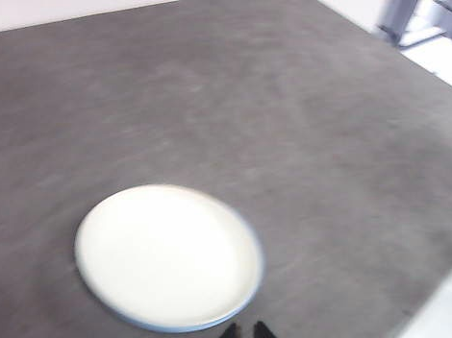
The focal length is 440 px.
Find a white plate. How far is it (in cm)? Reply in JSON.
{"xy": [168, 256], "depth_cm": 51.8}
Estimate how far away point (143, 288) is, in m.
0.485
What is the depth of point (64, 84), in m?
0.688
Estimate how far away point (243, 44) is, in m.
0.902
